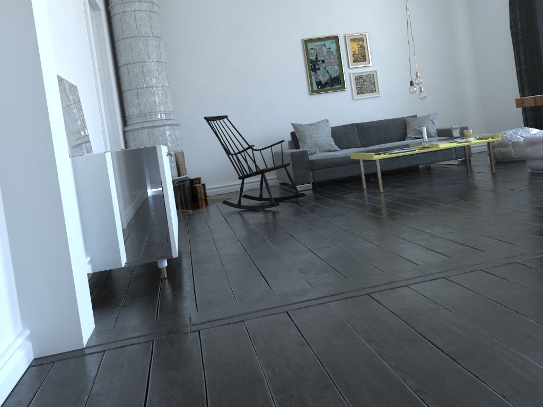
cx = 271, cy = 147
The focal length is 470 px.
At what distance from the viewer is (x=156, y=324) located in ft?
6.21

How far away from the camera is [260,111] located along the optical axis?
6638 mm

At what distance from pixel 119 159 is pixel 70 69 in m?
1.14

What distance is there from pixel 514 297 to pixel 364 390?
777 mm

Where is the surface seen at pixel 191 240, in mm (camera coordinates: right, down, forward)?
(-604, 700, 3511)

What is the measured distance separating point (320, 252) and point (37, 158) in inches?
62.0

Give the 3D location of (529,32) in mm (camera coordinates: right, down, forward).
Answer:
(3300, -1482, 5974)

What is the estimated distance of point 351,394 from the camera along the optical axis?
1.21m

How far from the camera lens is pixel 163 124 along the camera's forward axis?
573 centimetres

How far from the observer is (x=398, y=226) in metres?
3.05

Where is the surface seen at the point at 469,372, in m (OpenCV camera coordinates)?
(0.52, 0.60, 1.23)

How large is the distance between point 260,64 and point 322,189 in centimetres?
221

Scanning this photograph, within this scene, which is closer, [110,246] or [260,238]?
[110,246]

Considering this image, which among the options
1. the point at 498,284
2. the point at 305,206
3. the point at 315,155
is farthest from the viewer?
the point at 315,155

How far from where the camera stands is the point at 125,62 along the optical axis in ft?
18.8

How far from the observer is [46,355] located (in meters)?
1.73

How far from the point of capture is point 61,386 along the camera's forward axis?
148cm

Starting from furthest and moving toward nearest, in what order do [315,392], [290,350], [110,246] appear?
[110,246] > [290,350] > [315,392]

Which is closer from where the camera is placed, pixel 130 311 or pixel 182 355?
pixel 182 355

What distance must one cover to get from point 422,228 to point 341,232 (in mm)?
516

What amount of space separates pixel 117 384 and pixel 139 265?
157 centimetres

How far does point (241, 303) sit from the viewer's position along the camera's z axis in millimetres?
1996

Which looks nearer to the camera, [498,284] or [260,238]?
[498,284]
